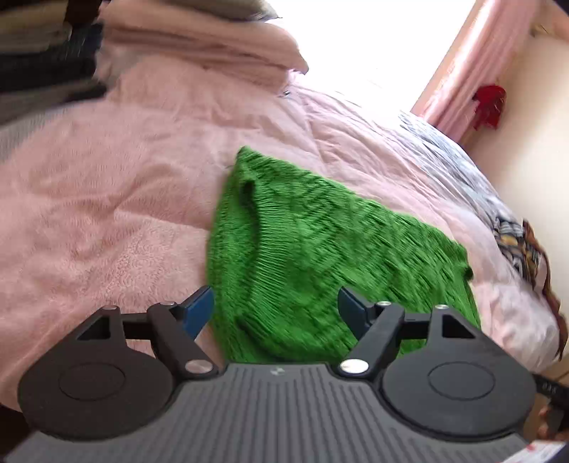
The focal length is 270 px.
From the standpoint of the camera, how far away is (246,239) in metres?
0.239

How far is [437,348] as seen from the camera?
0.198 feet

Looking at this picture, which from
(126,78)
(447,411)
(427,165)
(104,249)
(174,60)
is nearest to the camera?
(447,411)

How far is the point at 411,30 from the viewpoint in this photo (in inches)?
74.99

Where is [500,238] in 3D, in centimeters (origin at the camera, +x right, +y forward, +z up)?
(74.4, 64.2, -3.6)

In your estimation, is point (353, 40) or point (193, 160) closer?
point (193, 160)

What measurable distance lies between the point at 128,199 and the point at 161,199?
0.121 feet

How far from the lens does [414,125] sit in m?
1.142

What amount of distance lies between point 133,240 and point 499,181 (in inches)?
97.67

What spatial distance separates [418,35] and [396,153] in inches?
92.15

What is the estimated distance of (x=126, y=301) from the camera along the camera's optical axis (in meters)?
0.165

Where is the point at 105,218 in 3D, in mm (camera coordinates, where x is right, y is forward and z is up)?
(-167, 221, 10)

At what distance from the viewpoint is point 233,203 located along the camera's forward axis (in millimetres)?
275

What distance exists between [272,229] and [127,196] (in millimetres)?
156

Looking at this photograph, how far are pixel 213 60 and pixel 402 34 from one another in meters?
2.526

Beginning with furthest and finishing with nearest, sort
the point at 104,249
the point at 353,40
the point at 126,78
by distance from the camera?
the point at 353,40 → the point at 126,78 → the point at 104,249

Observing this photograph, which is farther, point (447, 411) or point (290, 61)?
point (290, 61)

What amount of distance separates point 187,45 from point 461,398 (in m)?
0.840

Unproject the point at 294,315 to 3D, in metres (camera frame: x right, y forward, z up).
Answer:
(0.014, 0.195, -0.066)

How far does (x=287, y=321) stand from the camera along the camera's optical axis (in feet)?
0.618

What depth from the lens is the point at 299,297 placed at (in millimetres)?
207

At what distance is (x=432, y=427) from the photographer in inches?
1.38
